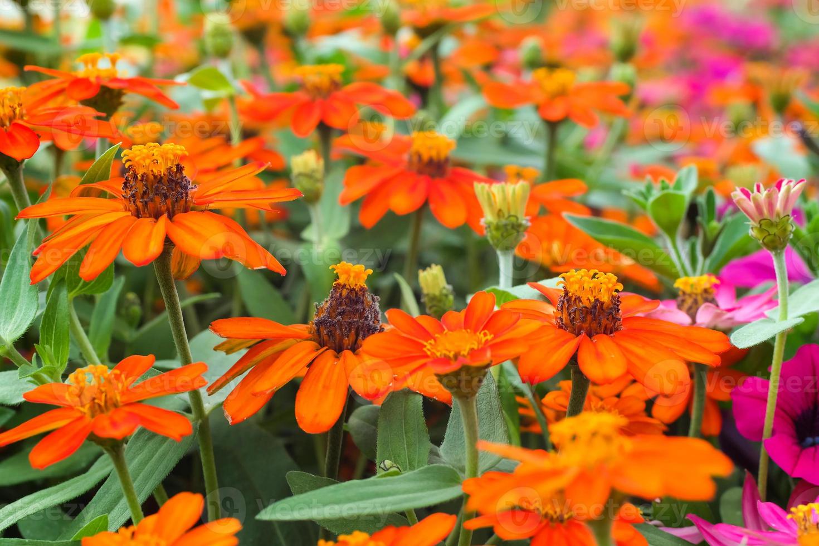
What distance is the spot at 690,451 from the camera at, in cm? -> 19.5 cm from the camera.
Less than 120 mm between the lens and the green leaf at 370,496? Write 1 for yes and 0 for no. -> 0
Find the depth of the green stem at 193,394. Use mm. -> Close to 255 mm.
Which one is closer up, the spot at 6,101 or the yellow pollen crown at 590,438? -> That would be the yellow pollen crown at 590,438.
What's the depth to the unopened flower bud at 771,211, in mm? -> Looks like 258 mm.
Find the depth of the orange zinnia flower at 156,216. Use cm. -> About 25.0 cm.
